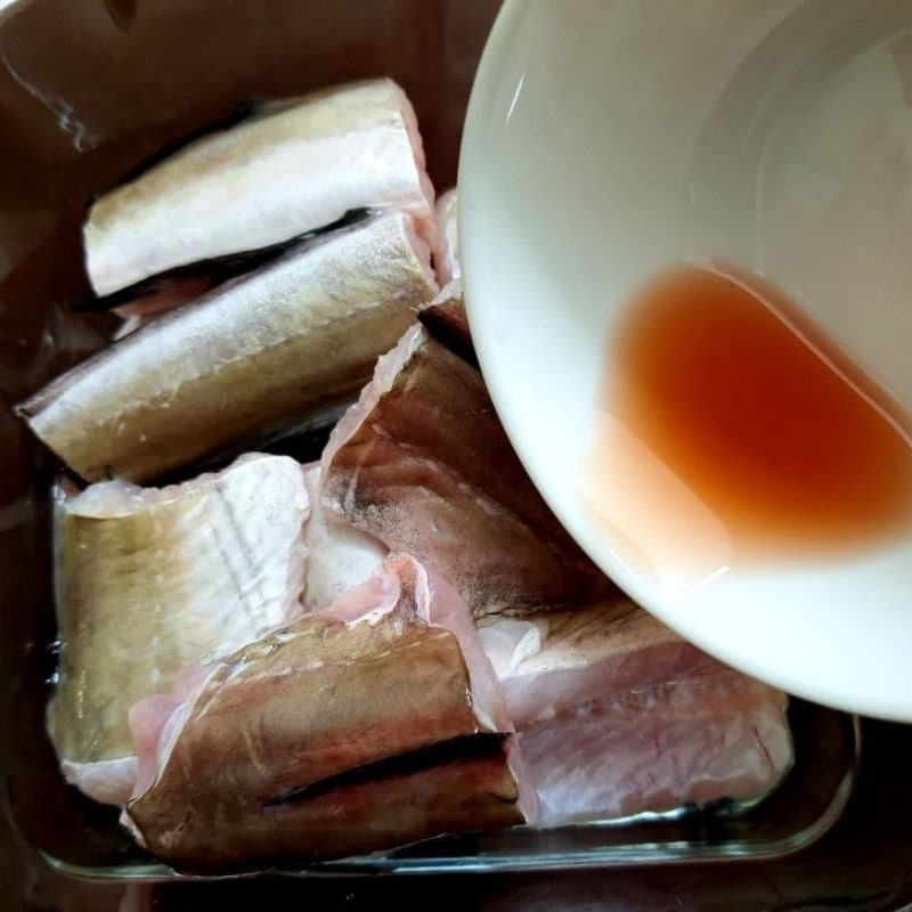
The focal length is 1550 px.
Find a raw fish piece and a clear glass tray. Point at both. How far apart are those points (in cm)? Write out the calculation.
Raw fish piece: at (238, 357), depth ≈ 33.9 cm
Clear glass tray: at (537, 849), depth ≈ 35.3 cm
Gap in the image plane ≈ 12.9 cm
Depth gap = 35.3 − 33.9 = 1.4 cm
Distance = √(gap in the image plane² + depth gap²) = √(12.9² + 1.4²) = 13.0 cm
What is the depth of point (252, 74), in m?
0.365
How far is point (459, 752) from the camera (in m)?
0.301
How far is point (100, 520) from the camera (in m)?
0.341
